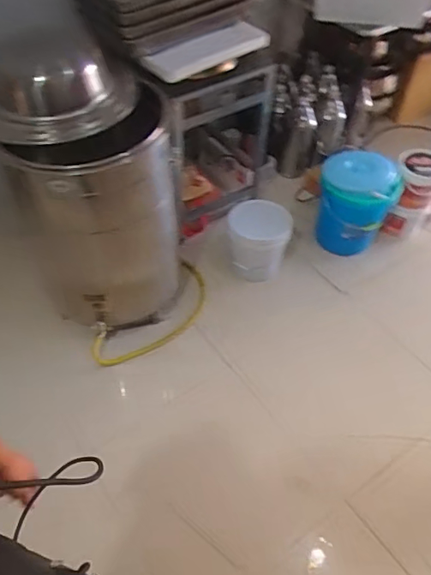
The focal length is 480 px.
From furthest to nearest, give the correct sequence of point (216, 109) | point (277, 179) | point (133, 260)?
point (277, 179), point (216, 109), point (133, 260)

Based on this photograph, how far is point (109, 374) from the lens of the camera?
160.5 centimetres

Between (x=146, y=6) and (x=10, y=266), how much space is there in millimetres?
819

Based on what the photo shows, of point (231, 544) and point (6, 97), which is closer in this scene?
point (6, 97)

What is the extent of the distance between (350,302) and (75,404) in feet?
3.59

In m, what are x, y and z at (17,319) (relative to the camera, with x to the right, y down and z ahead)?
(-0.644, 0.103, 1.548)

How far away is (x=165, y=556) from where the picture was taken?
1304mm

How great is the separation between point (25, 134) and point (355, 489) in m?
1.34

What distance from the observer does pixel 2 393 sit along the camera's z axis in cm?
158.1

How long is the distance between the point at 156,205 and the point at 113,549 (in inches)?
37.81

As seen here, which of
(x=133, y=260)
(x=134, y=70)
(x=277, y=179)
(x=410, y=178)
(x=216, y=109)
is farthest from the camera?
(x=277, y=179)

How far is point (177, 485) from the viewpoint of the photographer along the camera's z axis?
1444 mm

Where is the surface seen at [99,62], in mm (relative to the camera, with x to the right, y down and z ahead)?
(-268, -519, 1131)

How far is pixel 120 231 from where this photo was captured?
4.246ft

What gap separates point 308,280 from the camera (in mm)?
1913

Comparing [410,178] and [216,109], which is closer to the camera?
[216,109]

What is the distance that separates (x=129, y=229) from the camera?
1308 mm

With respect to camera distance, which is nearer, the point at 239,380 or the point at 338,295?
the point at 239,380

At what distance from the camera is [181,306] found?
5.772 feet

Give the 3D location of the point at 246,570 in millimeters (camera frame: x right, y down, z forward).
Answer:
(85, 780, 1308)

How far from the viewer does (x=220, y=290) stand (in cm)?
188.4

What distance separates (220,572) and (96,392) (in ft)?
2.21

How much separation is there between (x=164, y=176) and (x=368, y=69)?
1.44 metres
